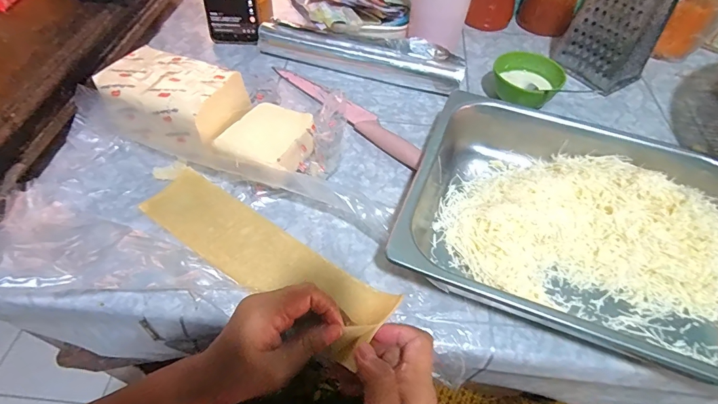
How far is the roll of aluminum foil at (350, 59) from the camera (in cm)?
55.9
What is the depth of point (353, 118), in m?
0.50
